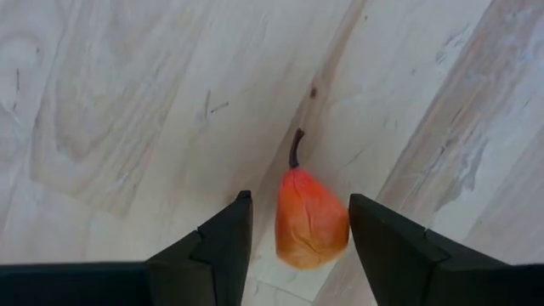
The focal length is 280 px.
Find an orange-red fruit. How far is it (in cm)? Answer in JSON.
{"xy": [312, 222], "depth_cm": 10.2}
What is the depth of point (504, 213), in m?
0.121
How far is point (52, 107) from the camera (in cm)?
11.0
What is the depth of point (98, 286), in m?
0.036
